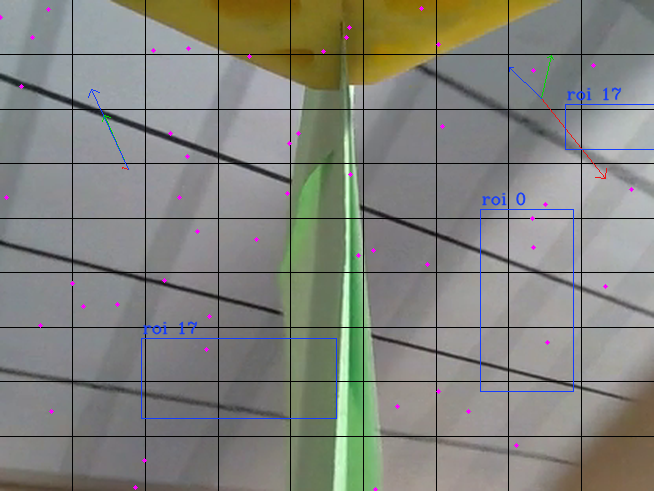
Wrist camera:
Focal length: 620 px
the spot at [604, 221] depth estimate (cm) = 49.1
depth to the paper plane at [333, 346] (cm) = 7.9
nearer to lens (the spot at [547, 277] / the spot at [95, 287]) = spot at [95, 287]
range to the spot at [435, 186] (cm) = 43.6
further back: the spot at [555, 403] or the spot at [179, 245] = spot at [555, 403]
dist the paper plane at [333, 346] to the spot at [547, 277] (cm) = 47.0
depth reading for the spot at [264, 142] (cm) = 39.0
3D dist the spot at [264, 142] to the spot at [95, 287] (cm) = 14.8
